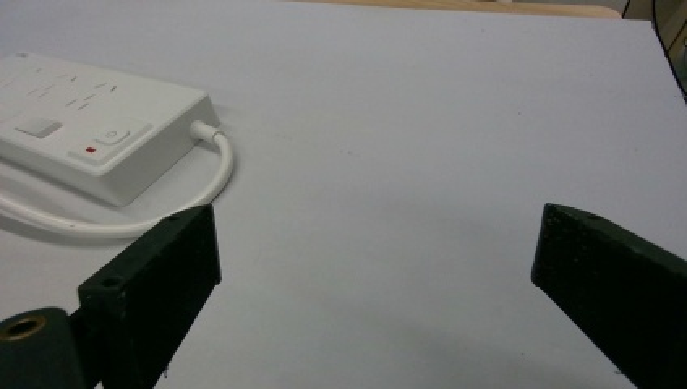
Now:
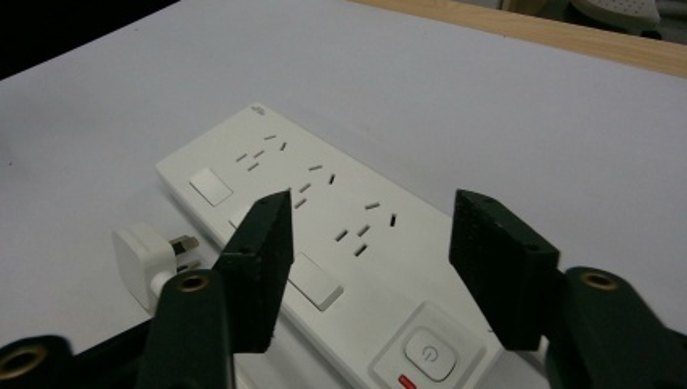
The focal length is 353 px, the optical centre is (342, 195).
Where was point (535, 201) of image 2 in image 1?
[240, 77]
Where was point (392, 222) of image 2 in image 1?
[113, 89]
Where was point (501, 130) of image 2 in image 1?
[231, 48]
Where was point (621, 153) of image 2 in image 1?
[305, 45]
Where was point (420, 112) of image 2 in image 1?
[175, 49]
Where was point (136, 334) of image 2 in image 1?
on the gripper
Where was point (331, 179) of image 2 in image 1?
[73, 79]
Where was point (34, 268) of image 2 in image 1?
out of view
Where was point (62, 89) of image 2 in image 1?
out of view
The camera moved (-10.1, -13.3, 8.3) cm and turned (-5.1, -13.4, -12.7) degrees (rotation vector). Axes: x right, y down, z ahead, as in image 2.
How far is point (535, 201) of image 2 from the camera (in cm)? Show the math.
Same point in image 1: (240, 77)
Lens distortion: small
Corrected for the turn = (240, 77) rotated by (5.1, 13.4, 12.7) degrees = (354, 34)
Disparity in x = 354 - 535 = -181 px
Pixels from centre = 354 - 342 = 12 px
Depth = (focal length × move right - pixels from centre × move ahead) / disparity = (353 × (-10.1) - 12 × 8.3) / (-181) = (-3565.3 - 99.6) / (-181) = -3664.9 / (-181) = 20.2 cm
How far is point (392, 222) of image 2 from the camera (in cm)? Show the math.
Same point in image 1: (113, 89)
Lens distortion: small
Corrected for the turn = (113, 89) rotated by (5.1, 13.4, 12.7) degrees = (239, 31)
Disparity in y = 31 - 222 = -191 px
Pixels from centre = 31 - 195 = -164 px
Depth = (focal length × move down - pixels from centre × move ahead) / disparity = (353 × (-13.3) - (-164) × 8.3) / (-191) = (-4694.9 - (-1361.2)) / (-191) = -3333.7 / (-191) = 17.5 cm
